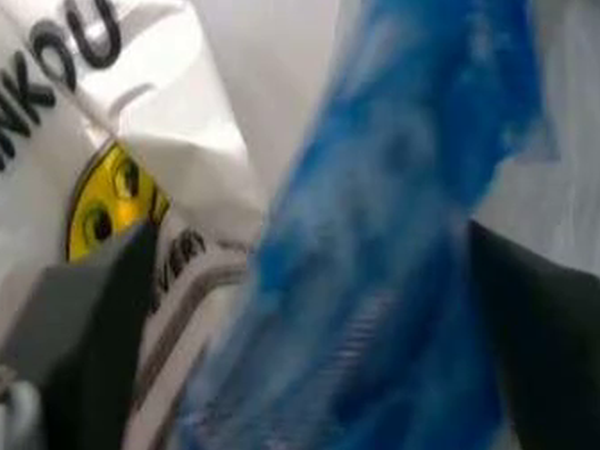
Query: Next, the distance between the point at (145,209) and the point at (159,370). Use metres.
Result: 0.090
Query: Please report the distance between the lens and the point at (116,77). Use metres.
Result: 0.318
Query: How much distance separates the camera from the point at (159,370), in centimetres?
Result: 41.5
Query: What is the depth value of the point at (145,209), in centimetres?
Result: 39.8
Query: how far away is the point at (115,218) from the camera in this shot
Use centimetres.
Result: 38.6
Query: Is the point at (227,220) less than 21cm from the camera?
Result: no
